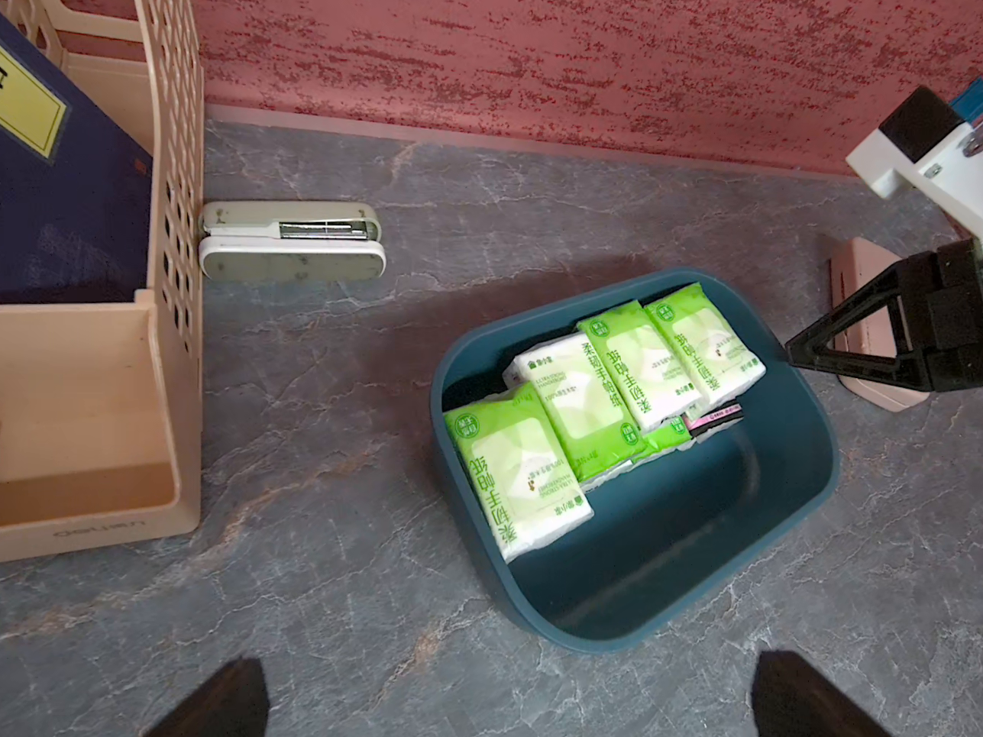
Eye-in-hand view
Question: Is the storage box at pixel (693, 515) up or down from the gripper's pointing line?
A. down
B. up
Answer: A

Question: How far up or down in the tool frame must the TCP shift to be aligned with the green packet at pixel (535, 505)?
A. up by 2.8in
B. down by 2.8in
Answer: B

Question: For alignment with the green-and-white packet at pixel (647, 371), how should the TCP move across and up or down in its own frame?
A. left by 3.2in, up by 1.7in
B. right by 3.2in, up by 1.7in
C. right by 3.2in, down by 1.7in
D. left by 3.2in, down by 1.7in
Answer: C

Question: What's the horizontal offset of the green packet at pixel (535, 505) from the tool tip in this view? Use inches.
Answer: Right by 0.4in

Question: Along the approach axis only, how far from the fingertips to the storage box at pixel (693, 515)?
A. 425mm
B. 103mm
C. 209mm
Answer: C

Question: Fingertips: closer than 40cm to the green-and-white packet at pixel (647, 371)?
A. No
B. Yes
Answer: B

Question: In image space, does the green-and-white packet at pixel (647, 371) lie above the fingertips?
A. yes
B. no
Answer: A

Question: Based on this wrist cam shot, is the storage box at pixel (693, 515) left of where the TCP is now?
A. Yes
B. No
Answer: B

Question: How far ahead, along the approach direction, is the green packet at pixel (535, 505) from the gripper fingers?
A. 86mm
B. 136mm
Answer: B

